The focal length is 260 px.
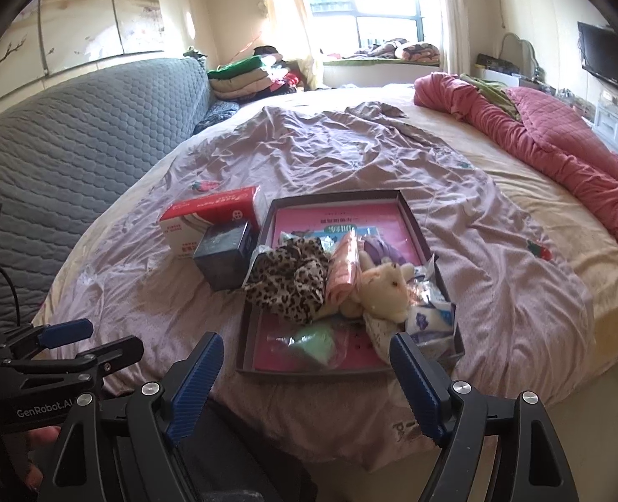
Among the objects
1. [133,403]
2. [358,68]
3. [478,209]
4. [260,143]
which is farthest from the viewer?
[358,68]

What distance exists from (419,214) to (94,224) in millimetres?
890

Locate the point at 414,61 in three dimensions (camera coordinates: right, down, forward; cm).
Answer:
(120.2, -221.2, 218.9)

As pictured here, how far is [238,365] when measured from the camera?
0.23 metres

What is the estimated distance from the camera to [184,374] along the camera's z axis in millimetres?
79

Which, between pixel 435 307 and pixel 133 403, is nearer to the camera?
pixel 133 403

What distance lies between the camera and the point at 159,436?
5.0 centimetres

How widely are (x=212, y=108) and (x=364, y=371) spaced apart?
1856mm

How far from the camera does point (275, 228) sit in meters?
0.42

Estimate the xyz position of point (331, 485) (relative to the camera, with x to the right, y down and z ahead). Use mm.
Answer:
(30, 306, 232)

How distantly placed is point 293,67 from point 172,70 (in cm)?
147.5

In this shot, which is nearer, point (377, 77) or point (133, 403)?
point (133, 403)

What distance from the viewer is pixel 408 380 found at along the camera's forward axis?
3.47 inches

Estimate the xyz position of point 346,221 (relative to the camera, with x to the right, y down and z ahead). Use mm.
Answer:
(60, -48, 414)

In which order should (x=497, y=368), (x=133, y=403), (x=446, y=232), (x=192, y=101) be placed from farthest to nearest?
(x=192, y=101) > (x=446, y=232) > (x=497, y=368) > (x=133, y=403)

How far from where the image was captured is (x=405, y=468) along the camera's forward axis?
0.692ft

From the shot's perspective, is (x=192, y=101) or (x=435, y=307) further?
(x=192, y=101)

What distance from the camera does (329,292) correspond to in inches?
9.13

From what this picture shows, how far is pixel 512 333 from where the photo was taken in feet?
0.74

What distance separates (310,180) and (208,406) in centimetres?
47.0

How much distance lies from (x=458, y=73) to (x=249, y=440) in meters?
3.40

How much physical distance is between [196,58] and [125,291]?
6.412 ft

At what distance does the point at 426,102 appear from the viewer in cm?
97.5
